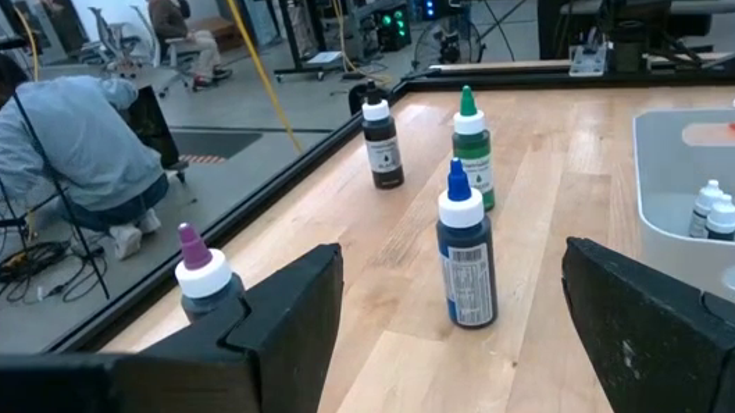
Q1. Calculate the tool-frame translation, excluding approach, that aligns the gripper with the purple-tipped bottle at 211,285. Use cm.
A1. It's 12.1 cm left and 9.0 cm down in the gripper's frame.

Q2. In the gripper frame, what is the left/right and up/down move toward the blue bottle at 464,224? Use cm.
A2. The sideways and vertical offset from the gripper's axis to the blue bottle at 464,224 is 2.3 cm right and 6.7 cm down.

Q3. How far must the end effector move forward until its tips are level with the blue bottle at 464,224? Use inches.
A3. Around 5.9 in to go.

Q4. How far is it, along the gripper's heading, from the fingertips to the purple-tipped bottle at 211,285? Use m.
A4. Approximately 0.118 m.

